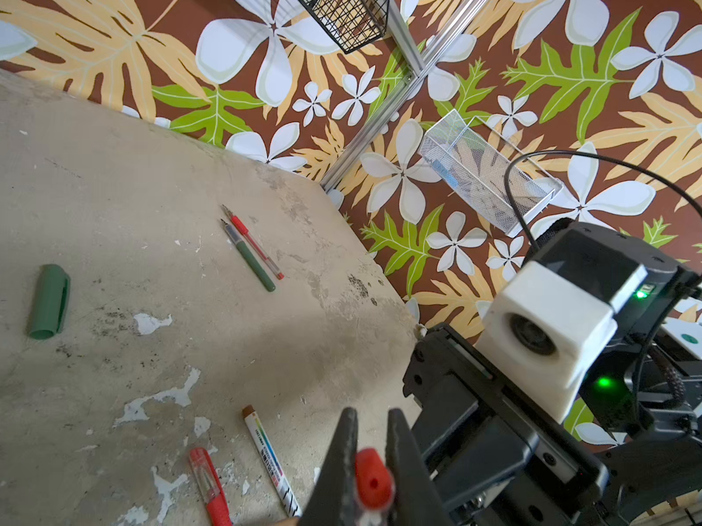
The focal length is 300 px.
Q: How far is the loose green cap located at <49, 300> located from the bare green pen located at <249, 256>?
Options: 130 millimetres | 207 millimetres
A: 207 millimetres
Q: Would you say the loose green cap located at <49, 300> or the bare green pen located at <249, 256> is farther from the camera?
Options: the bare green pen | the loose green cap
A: the bare green pen
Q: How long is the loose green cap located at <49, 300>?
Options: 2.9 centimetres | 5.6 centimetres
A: 5.6 centimetres
